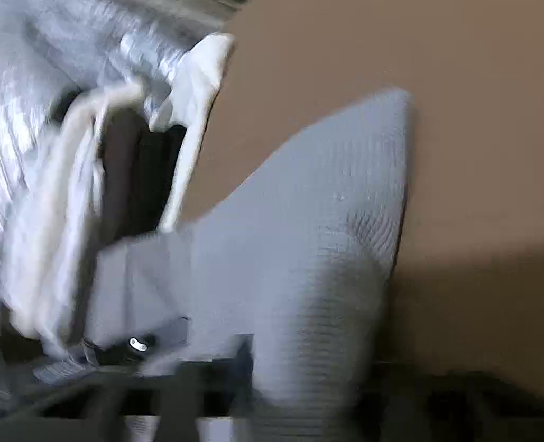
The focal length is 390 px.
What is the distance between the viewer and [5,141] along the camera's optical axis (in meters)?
0.95

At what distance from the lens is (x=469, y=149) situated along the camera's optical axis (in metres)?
0.14

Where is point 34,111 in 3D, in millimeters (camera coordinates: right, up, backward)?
(-699, 339, -972)

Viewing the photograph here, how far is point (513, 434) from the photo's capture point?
5.3cm

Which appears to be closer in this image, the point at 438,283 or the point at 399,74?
the point at 438,283

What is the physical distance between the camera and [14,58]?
99.5 centimetres

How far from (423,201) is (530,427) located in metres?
0.10

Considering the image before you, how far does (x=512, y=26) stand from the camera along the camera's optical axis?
0.425 feet

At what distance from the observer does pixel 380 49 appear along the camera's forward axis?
218 millimetres

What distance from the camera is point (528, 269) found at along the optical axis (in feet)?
0.32

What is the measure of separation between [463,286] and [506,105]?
0.07 metres

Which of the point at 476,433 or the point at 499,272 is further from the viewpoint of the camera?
the point at 499,272

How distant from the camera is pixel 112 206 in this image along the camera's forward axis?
0.51 m

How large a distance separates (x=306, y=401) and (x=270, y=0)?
60.9cm

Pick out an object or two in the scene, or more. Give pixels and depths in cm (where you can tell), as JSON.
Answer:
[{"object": "grey garment", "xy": [323, 232]}, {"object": "cardboard", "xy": [534, 73], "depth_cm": 11.5}]

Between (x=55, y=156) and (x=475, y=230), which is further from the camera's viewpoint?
(x=55, y=156)

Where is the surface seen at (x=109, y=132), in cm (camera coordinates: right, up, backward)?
(-24.1, 13.5, -53.7)

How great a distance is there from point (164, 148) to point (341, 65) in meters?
0.37
